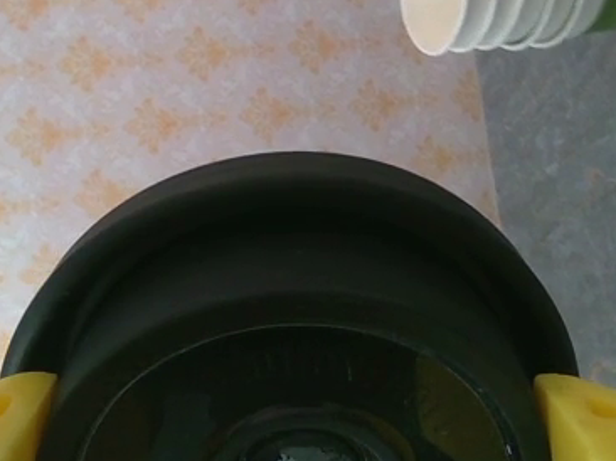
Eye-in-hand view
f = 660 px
### Identify whichever of the spot at (552, 354) and the spot at (90, 365) lies farther from the camera. Reply in plain English.
The spot at (552, 354) is the farther one.

### what depth is the black plastic lid at (293, 318) at
Reply in plain English.
About 7.8 cm from the camera.

### Work out how far the spot at (120, 322) is from the camera's viewpoint. Reply in plain English.
The camera is 8.2 cm from the spot at (120, 322).

### Could you tell me how far apart the spot at (84, 421) and the black plastic lid at (293, 318) really are? Reply in plain English.
They're about 2.8 cm apart.

### Quick one: depth of the spot at (41, 152)? Reply in plain English.
Somewhere near 67.7 cm.

### The spot at (120, 322) and the spot at (47, 239): distance? Reply in plain English.
Straight line: 64.8 cm.

### please estimate depth for the spot at (47, 239)
Reply in plain English.
I'd estimate 68.1 cm.

